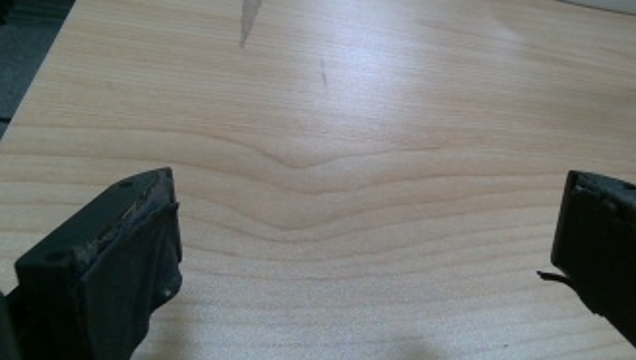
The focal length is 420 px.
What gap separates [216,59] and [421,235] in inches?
4.19

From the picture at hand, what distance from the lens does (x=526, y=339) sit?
0.12 meters

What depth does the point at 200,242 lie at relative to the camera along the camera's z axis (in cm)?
12.0

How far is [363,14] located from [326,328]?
164mm

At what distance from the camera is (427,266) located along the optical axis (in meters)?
0.13

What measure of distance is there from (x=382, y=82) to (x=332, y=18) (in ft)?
0.16

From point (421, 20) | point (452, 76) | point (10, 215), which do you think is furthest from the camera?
point (421, 20)

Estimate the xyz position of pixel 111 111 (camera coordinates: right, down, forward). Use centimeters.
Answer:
(-7.0, -2.3, 14.4)

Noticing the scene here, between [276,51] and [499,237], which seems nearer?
[499,237]

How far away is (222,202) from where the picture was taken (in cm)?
13.0

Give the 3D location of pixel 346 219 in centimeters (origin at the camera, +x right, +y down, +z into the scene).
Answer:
(0.9, 1.3, 13.5)

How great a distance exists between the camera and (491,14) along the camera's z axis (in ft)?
0.80

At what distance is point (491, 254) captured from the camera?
0.14 m

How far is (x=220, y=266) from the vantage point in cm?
11.7

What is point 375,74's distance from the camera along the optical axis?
0.19m

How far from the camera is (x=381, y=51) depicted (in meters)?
0.20

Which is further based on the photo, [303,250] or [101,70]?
[101,70]

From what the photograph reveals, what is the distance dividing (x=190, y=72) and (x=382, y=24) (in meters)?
0.10

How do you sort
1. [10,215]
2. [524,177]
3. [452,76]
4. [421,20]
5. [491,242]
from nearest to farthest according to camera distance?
1. [10,215]
2. [491,242]
3. [524,177]
4. [452,76]
5. [421,20]

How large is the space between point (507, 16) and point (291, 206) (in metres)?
0.20

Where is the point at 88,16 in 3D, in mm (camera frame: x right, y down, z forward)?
(-94, -67, 172)

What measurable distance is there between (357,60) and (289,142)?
6.2 cm
